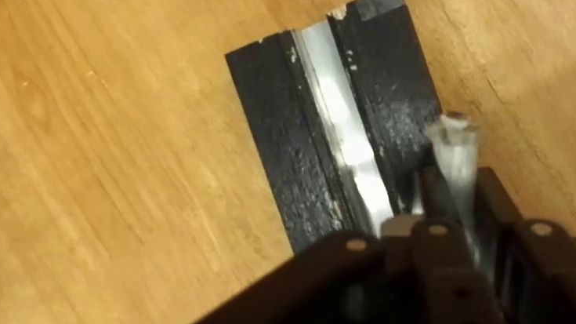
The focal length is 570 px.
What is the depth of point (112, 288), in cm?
29.2
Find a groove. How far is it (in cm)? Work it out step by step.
Position in the image: (338, 103)
Endpoints: (326, 135), (363, 122)
Size in pixels = sqrt((363 - 326)**2 + (135 - 122)**2) = 39 px
Real size ~ 1.4 cm
Depth = focal length * real size / size in pixels = 570 * 1.4 / 39 = 20.5 cm
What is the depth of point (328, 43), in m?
0.20
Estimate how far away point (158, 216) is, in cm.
28.3
